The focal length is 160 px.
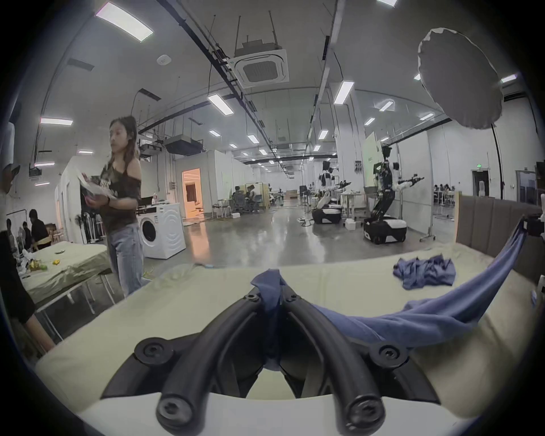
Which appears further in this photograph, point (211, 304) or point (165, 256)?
point (165, 256)

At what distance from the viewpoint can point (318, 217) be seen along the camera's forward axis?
388.4cm

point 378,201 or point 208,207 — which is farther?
point 208,207

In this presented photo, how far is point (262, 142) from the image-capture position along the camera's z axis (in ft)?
25.115

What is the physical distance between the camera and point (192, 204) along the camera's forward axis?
715.5 cm

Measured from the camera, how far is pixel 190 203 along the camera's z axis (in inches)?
281.97

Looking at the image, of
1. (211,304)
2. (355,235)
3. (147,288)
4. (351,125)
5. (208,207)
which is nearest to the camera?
(211,304)

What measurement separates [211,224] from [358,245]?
440.4cm

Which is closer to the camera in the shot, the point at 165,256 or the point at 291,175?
the point at 165,256

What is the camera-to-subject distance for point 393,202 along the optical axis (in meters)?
3.055

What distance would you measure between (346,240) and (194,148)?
22.925 ft

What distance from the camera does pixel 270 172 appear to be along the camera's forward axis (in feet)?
25.017

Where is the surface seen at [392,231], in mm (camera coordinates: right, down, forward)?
(1814, 191, 1987)

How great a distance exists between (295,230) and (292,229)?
6.24 inches

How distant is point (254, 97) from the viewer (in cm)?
581.2

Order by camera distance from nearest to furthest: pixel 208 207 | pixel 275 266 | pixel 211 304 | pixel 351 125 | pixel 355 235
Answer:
pixel 211 304
pixel 275 266
pixel 355 235
pixel 351 125
pixel 208 207

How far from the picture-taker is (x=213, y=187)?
6.815 meters

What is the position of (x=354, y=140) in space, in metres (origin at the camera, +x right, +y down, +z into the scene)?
(3.101, -2.964, 5.169)

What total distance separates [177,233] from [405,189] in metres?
4.408

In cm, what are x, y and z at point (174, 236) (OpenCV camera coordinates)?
(-162.1, 29.1, 235.8)

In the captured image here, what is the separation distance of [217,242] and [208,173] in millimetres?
4803

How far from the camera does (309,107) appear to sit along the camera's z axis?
256.99 inches

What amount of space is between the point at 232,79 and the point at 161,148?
490.7 centimetres
